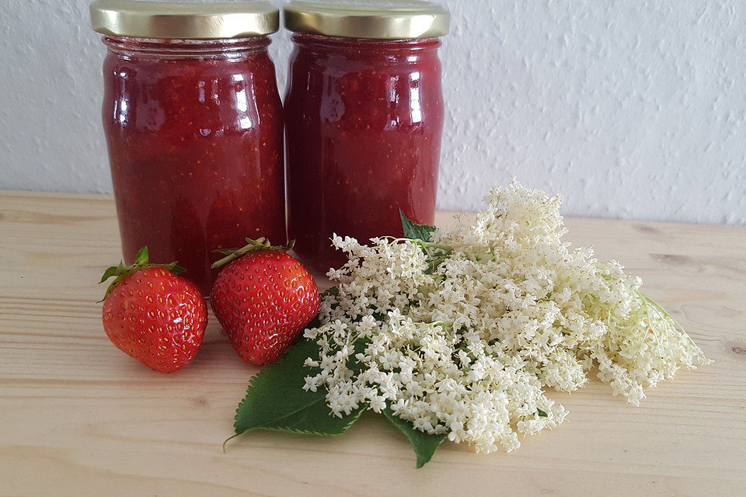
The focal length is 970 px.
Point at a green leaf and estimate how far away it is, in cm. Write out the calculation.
Pixel: (289, 399)
Opposite edges: (247, 393), (362, 410)
Apparent size = sqrt((362 - 247)^2 + (410 - 393)^2) = 116 px
Real size: about 3.6 cm
Depth = focal length * real size / apparent size = 970 * 3.6 / 116 = 30.1 cm
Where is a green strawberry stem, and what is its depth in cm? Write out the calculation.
Pixel: (134, 268)
Opposite edges: (99, 282), (175, 261)
Apparent size = sqrt((175 - 99)^2 + (282 - 261)^2) = 79 px
Real size: about 2.6 cm
Depth = focal length * real size / apparent size = 970 * 2.6 / 79 = 31.9 cm
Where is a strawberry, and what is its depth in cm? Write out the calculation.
Pixel: (263, 300)
Opposite edges: (256, 240), (269, 363)
Apparent size = sqrt((269 - 256)^2 + (363 - 240)^2) = 124 px
Real size: about 4.1 cm
Depth = focal length * real size / apparent size = 970 * 4.1 / 124 = 32.1 cm
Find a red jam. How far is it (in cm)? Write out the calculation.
Pixel: (194, 148)
Opposite edges: (183, 41), (208, 293)
Apparent size = sqrt((208 - 183)^2 + (293 - 41)^2) = 253 px
Real size: about 8.9 cm
Depth = focal length * real size / apparent size = 970 * 8.9 / 253 = 34.1 cm
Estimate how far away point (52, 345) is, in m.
0.335
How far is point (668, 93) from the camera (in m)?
0.440
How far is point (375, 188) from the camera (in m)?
0.369
